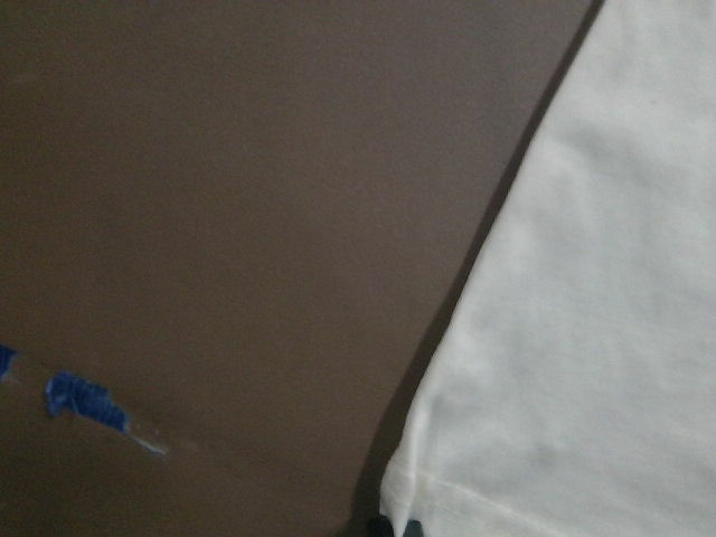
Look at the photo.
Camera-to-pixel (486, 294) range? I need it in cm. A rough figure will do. From the lens, pixel (486, 294) is about 15 cm away.
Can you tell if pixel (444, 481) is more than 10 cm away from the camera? Yes.
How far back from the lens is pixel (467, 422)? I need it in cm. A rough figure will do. Pixel (467, 422) lies at roughly 15 cm from the camera.
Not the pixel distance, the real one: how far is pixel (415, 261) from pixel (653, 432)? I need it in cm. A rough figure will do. The Euclidean distance from pixel (415, 261) to pixel (653, 432) measures 9 cm.
